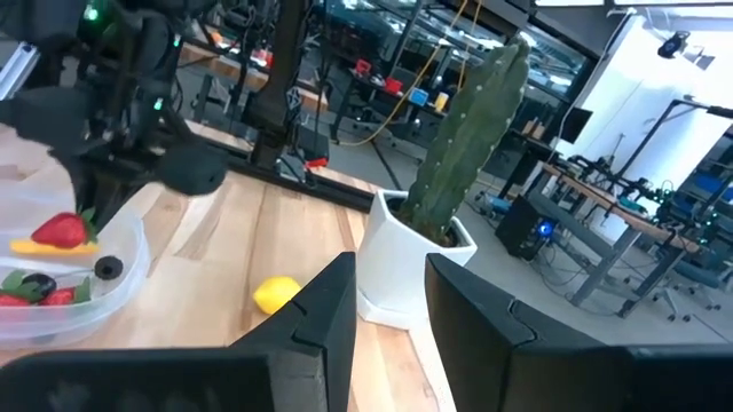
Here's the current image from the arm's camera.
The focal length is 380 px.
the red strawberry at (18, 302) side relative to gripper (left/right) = left
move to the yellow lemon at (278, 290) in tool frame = 4.0 inches left, 6.5 inches down and 9.4 inches forward
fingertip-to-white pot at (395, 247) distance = 13.0 inches
